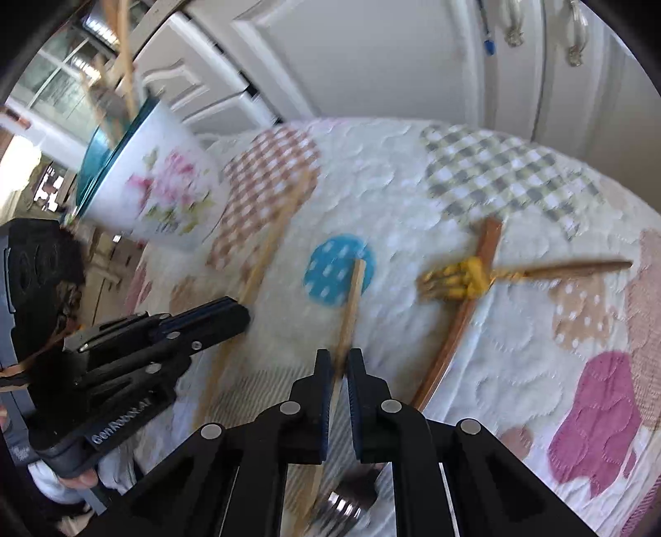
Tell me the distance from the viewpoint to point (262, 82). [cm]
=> 31.1 cm
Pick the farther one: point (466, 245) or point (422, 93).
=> point (422, 93)
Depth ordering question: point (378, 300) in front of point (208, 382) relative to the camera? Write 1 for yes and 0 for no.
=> 1
